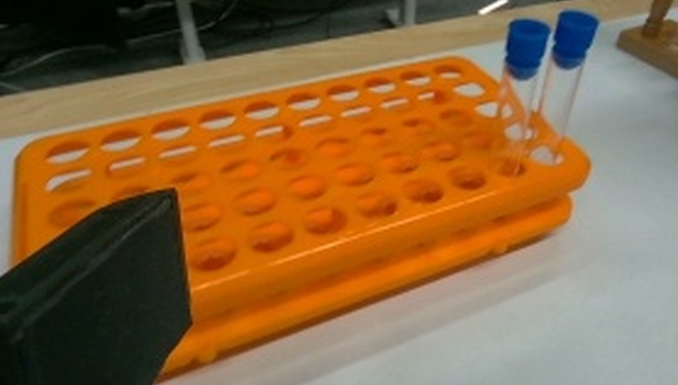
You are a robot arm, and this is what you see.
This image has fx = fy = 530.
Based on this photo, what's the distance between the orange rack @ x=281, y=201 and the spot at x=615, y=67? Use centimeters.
My estimate is 33.3 centimeters.
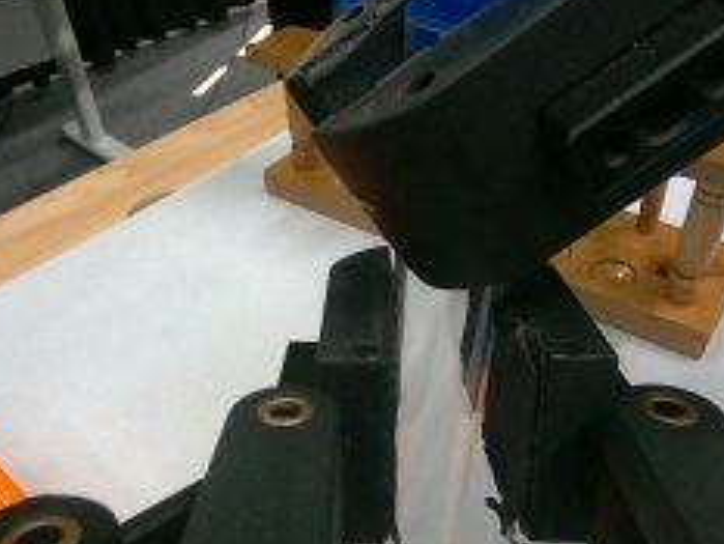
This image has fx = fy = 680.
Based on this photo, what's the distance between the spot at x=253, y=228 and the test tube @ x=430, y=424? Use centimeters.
My estimate is 28.5 centimeters.
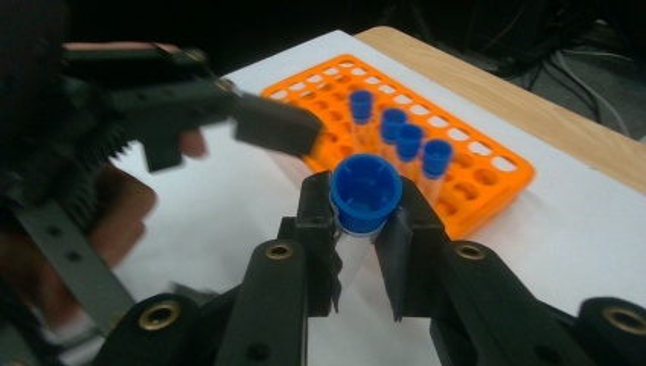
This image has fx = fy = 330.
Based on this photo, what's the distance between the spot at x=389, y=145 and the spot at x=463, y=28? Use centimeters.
My estimate is 136.4 centimeters.
